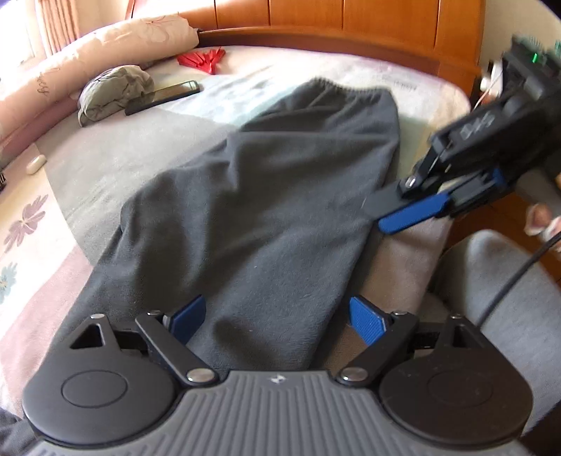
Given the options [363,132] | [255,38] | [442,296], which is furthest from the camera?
[255,38]

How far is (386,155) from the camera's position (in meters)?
0.250

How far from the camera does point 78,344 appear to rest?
0.066 meters

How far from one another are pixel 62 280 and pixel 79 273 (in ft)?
0.080

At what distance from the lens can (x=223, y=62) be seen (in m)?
0.575

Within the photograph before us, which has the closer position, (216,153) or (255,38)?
(216,153)

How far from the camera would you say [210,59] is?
567mm

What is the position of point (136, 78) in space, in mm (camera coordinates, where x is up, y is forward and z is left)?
(360, 450, 322)

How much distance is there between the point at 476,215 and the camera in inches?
19.55

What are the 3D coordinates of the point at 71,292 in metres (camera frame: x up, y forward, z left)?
(-0.051, 0.181, 0.191)

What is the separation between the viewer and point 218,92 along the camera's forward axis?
1.404 feet

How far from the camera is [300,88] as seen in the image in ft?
1.082

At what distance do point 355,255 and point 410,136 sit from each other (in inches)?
8.27

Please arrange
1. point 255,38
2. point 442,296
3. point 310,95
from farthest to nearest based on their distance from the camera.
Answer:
point 255,38 → point 310,95 → point 442,296

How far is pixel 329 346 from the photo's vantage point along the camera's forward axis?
150mm

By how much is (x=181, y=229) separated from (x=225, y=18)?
3.148ft

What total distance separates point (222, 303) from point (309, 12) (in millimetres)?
803

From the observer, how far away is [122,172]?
0.939ft

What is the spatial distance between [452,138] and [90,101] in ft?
1.999

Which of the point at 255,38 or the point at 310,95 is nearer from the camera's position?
the point at 310,95

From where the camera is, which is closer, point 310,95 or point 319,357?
point 319,357

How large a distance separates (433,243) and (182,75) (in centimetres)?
66.4

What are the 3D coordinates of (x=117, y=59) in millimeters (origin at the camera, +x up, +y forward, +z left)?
(542, 544, 488)
